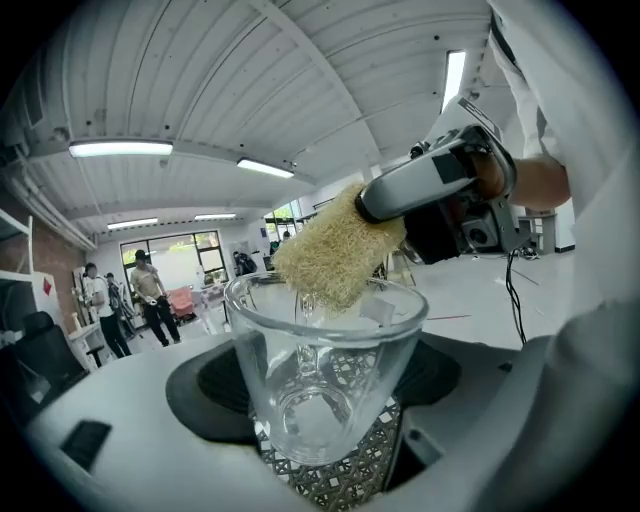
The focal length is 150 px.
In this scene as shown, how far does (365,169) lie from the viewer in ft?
10.78

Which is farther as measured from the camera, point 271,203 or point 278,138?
point 271,203

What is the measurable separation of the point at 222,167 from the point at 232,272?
143.79 inches

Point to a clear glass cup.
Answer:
(322, 371)

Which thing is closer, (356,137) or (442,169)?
(442,169)

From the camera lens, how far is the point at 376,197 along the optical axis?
0.08 meters

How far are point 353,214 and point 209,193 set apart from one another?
13.307ft

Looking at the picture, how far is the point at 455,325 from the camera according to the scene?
1.25 meters

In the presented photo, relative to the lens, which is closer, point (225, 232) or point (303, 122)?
point (303, 122)

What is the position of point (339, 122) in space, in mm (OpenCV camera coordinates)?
(294, -2127, 1952)

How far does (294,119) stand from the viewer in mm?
1720

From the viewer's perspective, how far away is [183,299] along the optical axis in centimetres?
277.9

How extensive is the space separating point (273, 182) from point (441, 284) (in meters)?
4.13

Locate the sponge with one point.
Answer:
[339,246]

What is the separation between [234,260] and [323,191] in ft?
13.10

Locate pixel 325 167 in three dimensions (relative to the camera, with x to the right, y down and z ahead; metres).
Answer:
(0.108, -2.164, 3.418)

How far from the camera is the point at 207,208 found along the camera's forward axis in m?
3.34

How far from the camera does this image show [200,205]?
300.3cm

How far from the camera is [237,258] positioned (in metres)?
4.89
